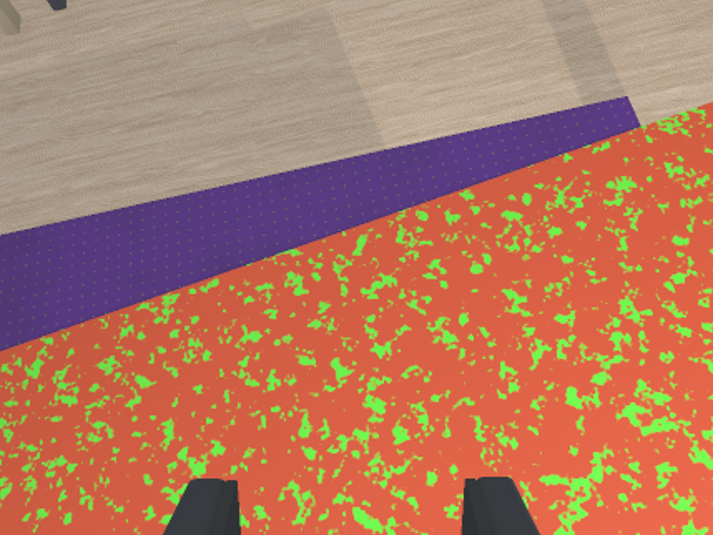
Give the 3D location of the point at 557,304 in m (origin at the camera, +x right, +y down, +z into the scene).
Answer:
(0.115, 0.021, 0.387)

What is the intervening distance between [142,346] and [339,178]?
0.545ft

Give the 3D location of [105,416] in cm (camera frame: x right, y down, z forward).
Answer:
(-14.8, 8.8, 39.9)

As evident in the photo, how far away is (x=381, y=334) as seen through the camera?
39.6cm

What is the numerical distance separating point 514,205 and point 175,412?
0.239 metres

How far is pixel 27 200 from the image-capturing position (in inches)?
67.33

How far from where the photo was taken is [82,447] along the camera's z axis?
393 millimetres

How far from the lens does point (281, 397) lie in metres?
0.388

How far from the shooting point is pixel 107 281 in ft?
1.461

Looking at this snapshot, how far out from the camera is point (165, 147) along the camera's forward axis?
5.642 ft

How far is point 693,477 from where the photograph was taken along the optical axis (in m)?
0.335

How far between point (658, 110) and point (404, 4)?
712mm

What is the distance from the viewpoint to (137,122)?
1775 mm

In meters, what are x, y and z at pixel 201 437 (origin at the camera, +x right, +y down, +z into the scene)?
(-0.088, 0.097, 0.384)

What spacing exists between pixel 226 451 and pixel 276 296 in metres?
0.097

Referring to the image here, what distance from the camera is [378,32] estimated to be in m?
1.787
